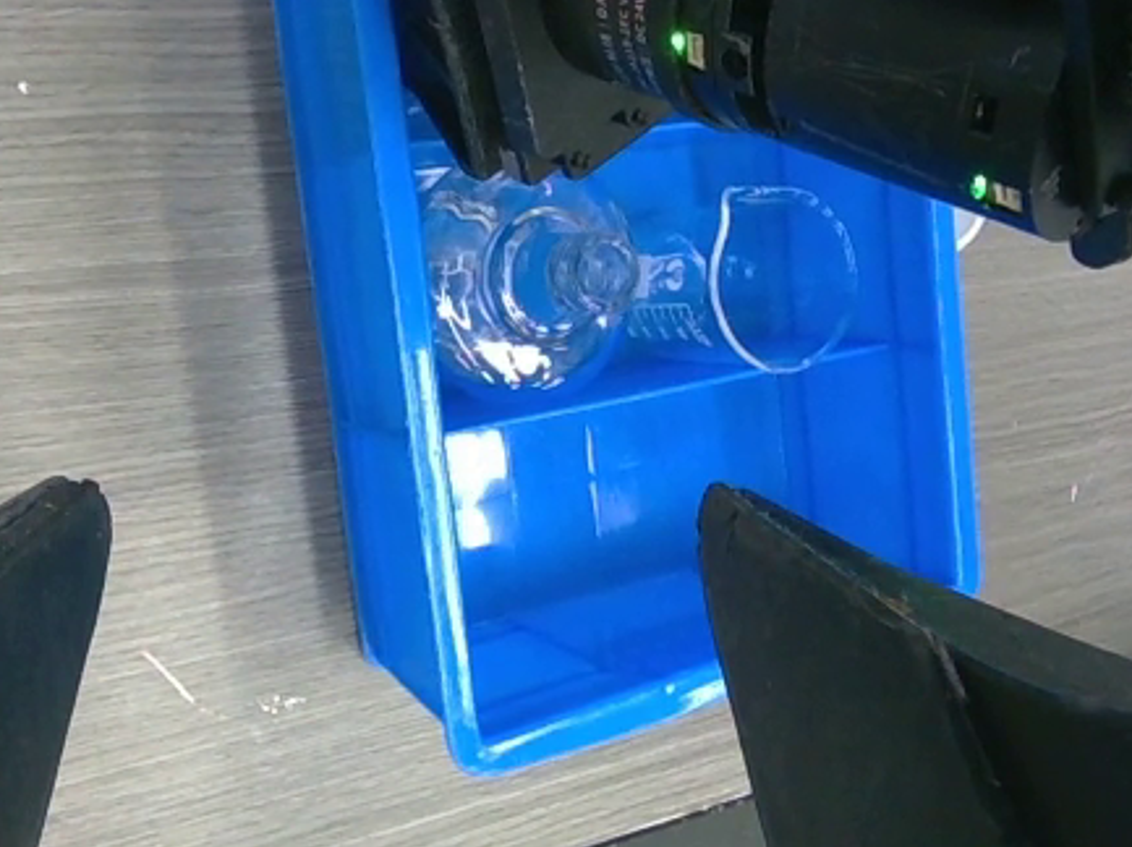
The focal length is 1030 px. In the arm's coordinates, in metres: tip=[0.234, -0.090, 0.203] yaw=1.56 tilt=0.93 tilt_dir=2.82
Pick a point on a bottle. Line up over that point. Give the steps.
Bottle: pixel (534, 270)
Where the gripper would land: (181, 427)
Offset right in the image ≈ 0.088 m
Offset up in the image ≈ 0.047 m
Image right, in the arm's axes = (cos(yaw), sin(yaw)) = (cos(1.56), sin(1.56)) = (0.011, 1.000)
Image up, in the arm's axes = (-sin(yaw), cos(yaw)) = (-1.000, 0.011)
Move = offset right × image right + offset up × image up = 0.088 × (0.011, 1.000) + 0.047 × (-1.000, 0.011) = (-0.046, 0.089) m
Target = tip + move = (0.234, -0.090) + (-0.046, 0.089) = (0.188, -0.001) m
Length of the move = √((-0.046)² + 0.089²) = 0.100 m
Already lined up (within 0.02 m)? 0.100 ≥ 0.02, so no
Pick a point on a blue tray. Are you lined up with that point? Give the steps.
Blue tray: pixel (521, 526)
Where the gripper would land: (181, 427)
Offset right in the image ≈ 0.120 m
Offset up in the image ≈ -0.039 m
Image right, in the arm's axes = (cos(yaw), sin(yaw)) = (cos(1.56), sin(1.56)) = (0.011, 1.000)
Image up, in the arm's axes = (-sin(yaw), cos(yaw)) = (-1.000, 0.011)
Move = offset right × image right + offset up × image up = 0.120 × (0.011, 1.000) + (-0.039) × (-1.000, 0.011) = (0.040, 0.120) m
Target = tip + move = (0.234, -0.090) + (0.040, 0.120) = (0.274, 0.030) m
Length of the move = √(0.040² + 0.120²) = 0.126 m
Lined up (within 0.02 m)? 0.126 ≥ 0.02, so no
